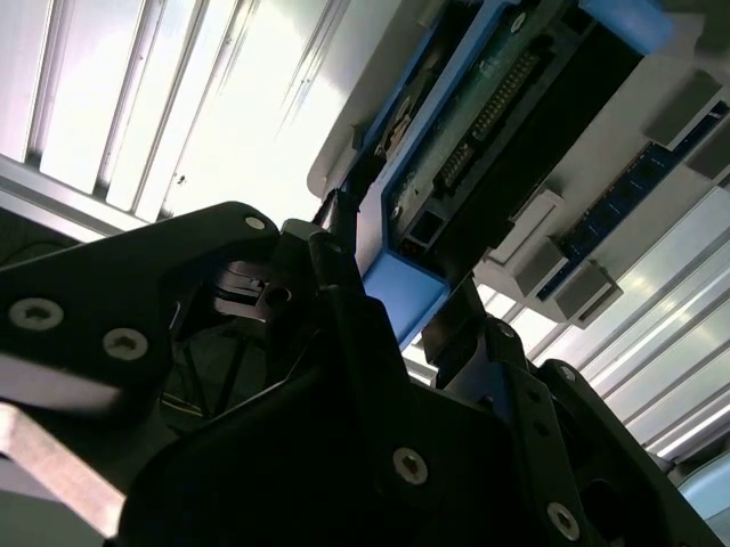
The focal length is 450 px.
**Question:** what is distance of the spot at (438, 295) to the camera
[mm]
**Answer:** 119 mm

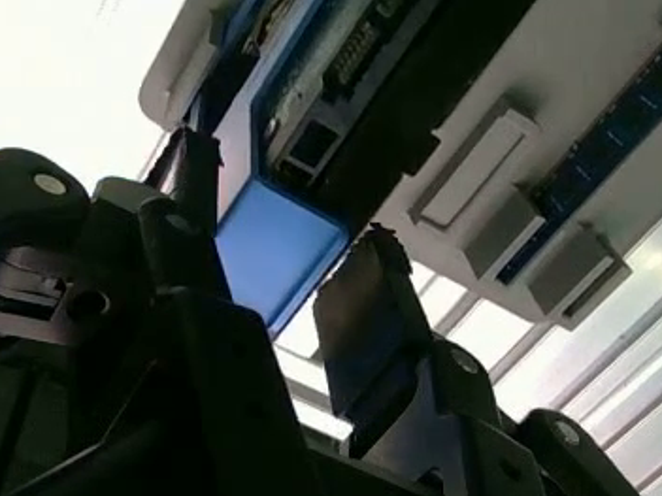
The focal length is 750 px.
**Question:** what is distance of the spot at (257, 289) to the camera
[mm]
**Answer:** 143 mm

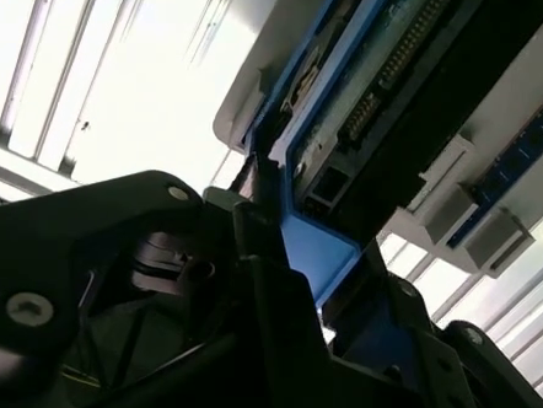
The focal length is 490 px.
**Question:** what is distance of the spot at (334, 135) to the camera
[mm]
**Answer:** 120 mm

